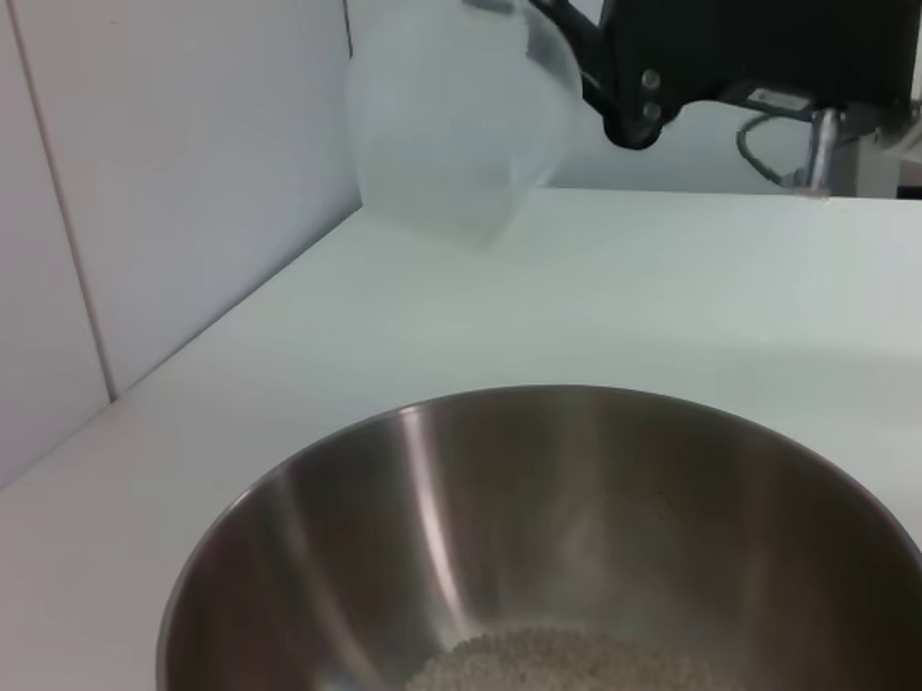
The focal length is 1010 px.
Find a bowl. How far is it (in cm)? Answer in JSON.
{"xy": [609, 512], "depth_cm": 39.7}
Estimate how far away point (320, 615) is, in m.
0.36
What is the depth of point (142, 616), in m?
0.43
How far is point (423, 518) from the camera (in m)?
0.40
